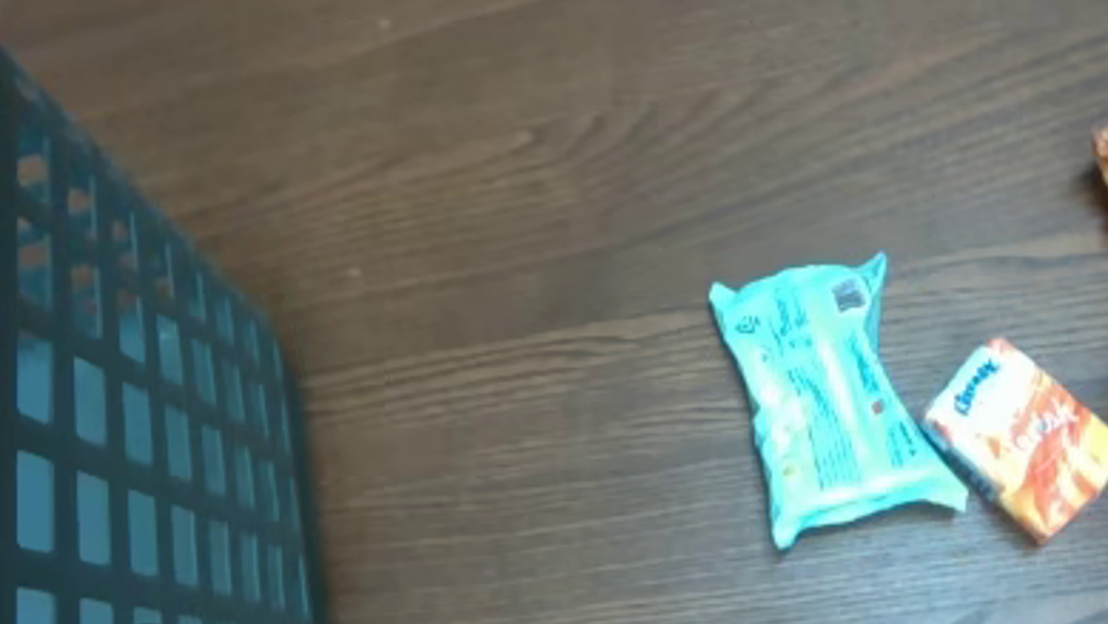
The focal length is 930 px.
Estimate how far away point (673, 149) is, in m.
0.49
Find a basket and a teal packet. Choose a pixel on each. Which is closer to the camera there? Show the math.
Basket: at (27, 482), depth ≈ 23.4 cm
Teal packet: at (850, 460), depth ≈ 39.2 cm
Depths: 23.4 < 39.2
Closer to the camera: basket
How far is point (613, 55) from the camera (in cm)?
51.7
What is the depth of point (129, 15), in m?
0.59
